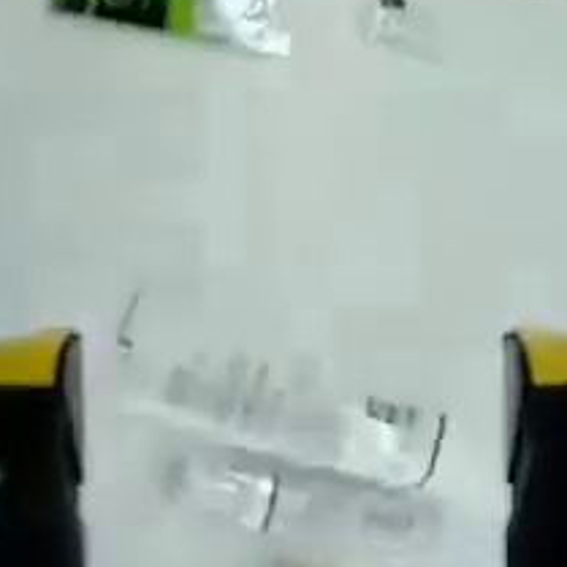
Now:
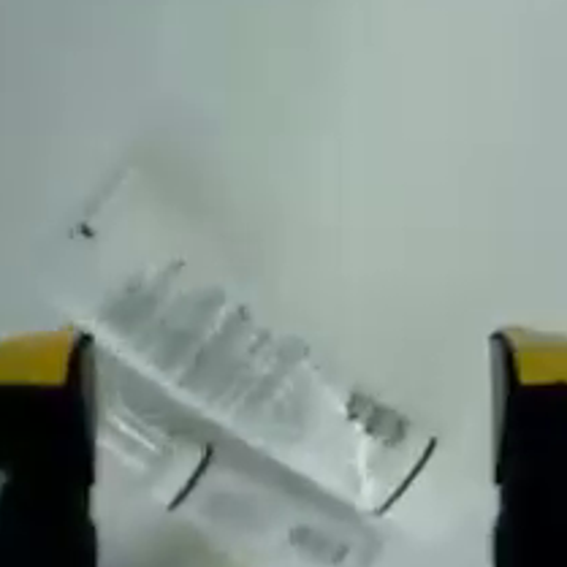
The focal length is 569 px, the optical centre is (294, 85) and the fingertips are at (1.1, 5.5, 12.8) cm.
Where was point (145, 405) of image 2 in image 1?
[216, 457]
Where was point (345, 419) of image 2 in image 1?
[367, 418]
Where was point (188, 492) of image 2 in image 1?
[271, 514]
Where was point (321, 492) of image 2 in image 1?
[371, 482]
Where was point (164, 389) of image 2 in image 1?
[222, 437]
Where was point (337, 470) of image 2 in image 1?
[376, 460]
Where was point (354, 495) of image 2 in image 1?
[398, 476]
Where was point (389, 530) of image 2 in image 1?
[436, 497]
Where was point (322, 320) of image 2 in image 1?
[330, 356]
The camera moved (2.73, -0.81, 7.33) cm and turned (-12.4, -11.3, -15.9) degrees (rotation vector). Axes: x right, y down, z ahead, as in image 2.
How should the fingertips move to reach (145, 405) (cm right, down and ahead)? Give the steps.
Match in image 1: (216, 457)
Lens distortion: too large to triangulate
Estimated depth: about 17.4 cm
Right of the camera: about -5.3 cm
Down from the camera: about 11.4 cm
From the fingertips = (right, down, depth) - fingertips = (-5.3, 11.4, 17.4) - (1.1, 5.5, 12.8) = (-6.4, 5.9, 4.6) cm
Would the fingertips close on that exact spot? no
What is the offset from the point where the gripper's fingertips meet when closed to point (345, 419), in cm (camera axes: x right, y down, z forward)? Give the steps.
Match in image 1: (367, 418)
Lens distortion: too large to triangulate
Estimated depth: about 18.6 cm
Right of the camera: about 1.9 cm
Down from the camera: about 12.5 cm
From the fingertips = (right, down, depth) - fingertips = (1.9, 12.5, 18.6) - (1.1, 5.5, 12.8) = (0.8, 7.0, 5.8) cm
Would the fingertips close on that exact spot? no
